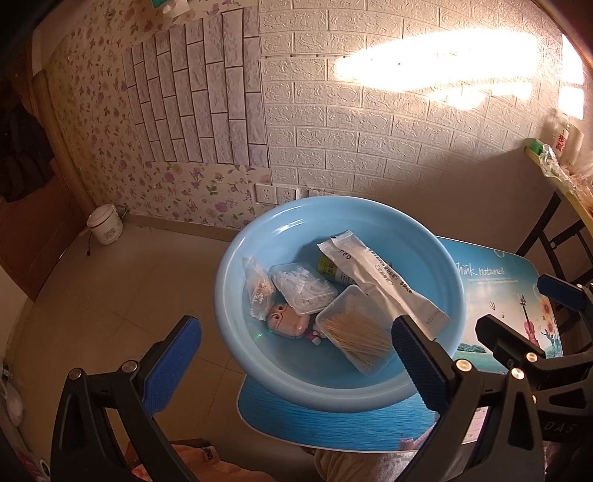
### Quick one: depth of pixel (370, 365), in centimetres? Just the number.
20.7

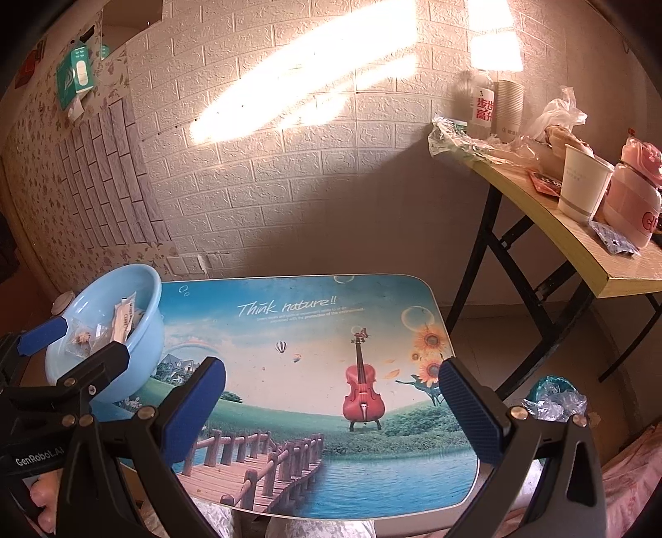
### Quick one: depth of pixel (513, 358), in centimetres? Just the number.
84.7

